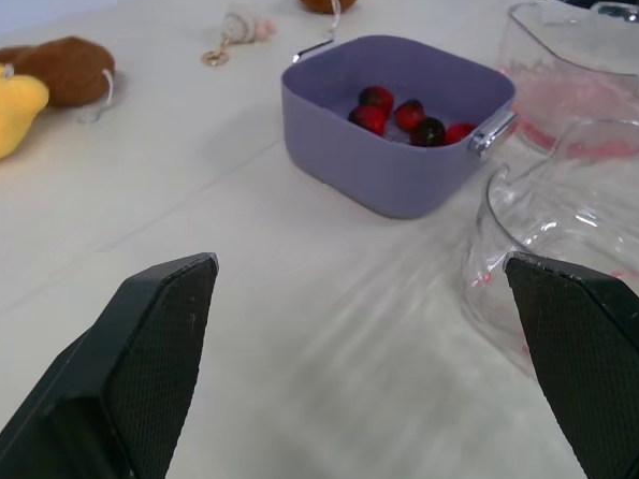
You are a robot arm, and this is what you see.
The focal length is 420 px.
Not the pixel distance, the real one: how far is pixel (227, 49) from pixel (438, 383) in inches? Number only.
Answer:
16.1
From this vantage point, how far off is pixel (446, 279) in inches? Number only.
Answer:
9.7
Compute the depth of pixel (450, 364) in camera coordinates. (in inches) Number only.
Answer:
8.4
For pixel (327, 230) and pixel (438, 383), which is farther from the camera?
Answer:
pixel (327, 230)
Is pixel (227, 49) nearer the camera than pixel (433, 421), or is it the reverse?
Answer:
pixel (433, 421)
